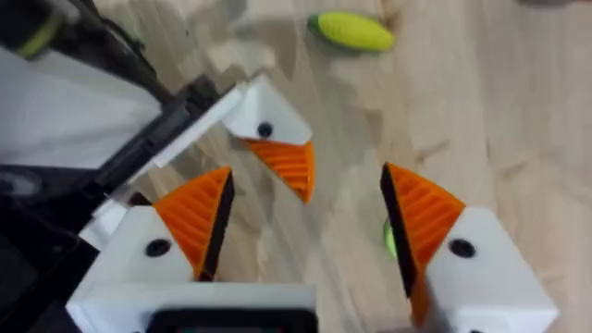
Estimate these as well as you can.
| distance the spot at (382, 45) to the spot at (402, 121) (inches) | 4 |
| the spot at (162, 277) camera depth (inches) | 4 |
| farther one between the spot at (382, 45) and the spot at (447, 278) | spot at (382, 45) |
